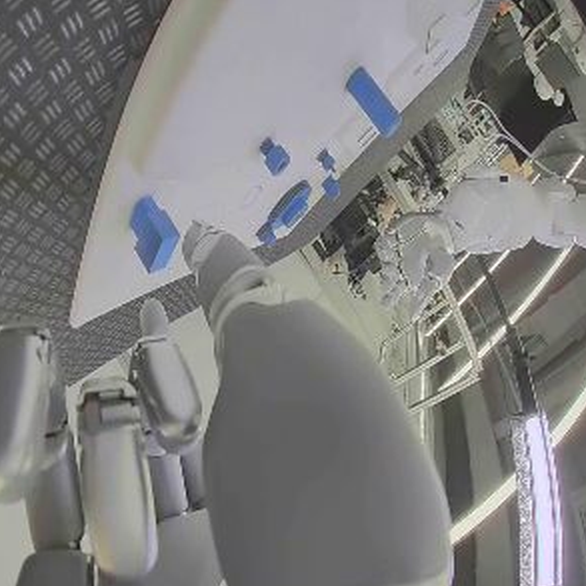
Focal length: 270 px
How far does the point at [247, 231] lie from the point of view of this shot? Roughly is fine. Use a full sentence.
Relative to the camera, the point at [247, 231] sits at a depth of 30 centimetres.
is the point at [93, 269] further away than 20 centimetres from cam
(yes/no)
no
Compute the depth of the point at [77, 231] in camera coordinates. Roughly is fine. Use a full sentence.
The point at [77, 231] has a depth from the camera of 10 centimetres.
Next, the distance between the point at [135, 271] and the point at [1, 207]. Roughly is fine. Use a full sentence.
The direct distance between the point at [135, 271] and the point at [1, 207] works out to 11 centimetres.
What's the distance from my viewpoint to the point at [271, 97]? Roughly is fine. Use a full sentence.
The point at [271, 97] has a depth from the camera of 12 centimetres.
